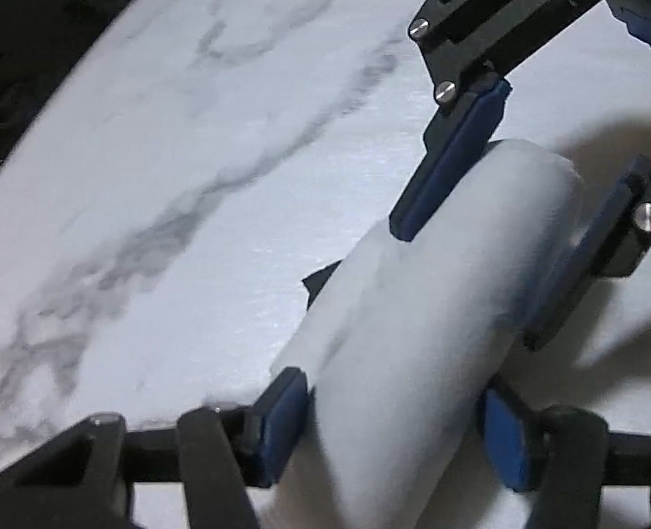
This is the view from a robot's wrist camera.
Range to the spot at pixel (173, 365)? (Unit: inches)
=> 9.2
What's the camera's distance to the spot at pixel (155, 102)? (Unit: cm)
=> 36.0
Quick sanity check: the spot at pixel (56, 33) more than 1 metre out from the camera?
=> no
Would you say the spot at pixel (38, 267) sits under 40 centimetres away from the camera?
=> yes
